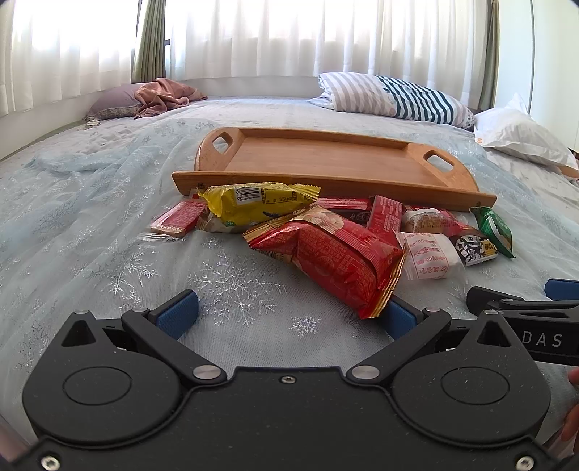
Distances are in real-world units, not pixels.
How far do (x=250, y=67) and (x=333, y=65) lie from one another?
51.6 cm

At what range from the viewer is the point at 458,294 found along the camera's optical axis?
0.510ft

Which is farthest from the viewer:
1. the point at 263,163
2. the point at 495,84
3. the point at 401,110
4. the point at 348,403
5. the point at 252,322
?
the point at 495,84

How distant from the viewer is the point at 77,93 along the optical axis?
0.803m

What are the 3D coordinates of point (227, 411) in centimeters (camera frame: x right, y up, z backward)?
(-1.3, -3.8, -4.6)

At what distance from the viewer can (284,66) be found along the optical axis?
57.67 inches

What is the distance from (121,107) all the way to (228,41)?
849 mm

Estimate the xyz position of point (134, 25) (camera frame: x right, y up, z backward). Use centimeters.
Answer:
(-89.6, 118.2, -104.3)

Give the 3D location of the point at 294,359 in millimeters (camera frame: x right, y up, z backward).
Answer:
(3, -60, -114)

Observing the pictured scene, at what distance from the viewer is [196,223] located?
20.6cm

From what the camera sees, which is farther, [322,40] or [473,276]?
[322,40]

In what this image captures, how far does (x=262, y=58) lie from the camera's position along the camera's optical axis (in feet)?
4.685

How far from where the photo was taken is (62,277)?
0.134 metres

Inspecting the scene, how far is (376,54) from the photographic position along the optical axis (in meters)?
1.376

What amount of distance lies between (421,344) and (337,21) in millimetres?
1809

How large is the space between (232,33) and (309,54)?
1.657 ft

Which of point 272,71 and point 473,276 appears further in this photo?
point 272,71

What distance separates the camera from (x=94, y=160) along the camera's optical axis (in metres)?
0.342

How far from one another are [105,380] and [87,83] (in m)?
1.385

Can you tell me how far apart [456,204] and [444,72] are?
1757mm

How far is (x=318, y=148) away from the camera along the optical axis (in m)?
0.422

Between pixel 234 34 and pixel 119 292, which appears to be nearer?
pixel 119 292

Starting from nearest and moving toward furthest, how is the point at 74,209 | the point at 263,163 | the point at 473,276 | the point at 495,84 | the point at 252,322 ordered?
the point at 252,322 → the point at 473,276 → the point at 74,209 → the point at 263,163 → the point at 495,84
